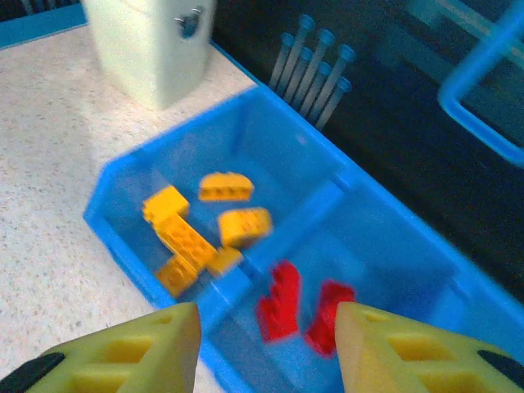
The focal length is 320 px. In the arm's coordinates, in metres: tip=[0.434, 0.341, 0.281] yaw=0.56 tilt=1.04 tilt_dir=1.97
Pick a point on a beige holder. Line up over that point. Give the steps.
Beige holder: pixel (147, 41)
Spot straight below the gripper: (197, 374)
Offset right in the picture ≈ -0.102 m
Offset up in the picture ≈ 0.326 m
Picture right, in the arm's axes = (cos(yaw), sin(yaw)) = (cos(0.56), sin(0.56)) = (0.847, 0.531)
Picture up, in the arm's axes = (-sin(yaw), cos(yaw)) = (-0.531, 0.847)
Move = offset right * picture right + offset up * picture up = -0.102 * (0.847, 0.531) + 0.326 * (-0.531, 0.847) = (-0.260, 0.222) m
Target = tip + move = (0.434, 0.341) + (-0.260, 0.222) = (0.174, 0.563) m
Distance to move = sqrt((-0.260)^2 + 0.222^2) = 0.342 m
Lined up to begin with (within 0.02 m)? 0.342 >= 0.02, so no
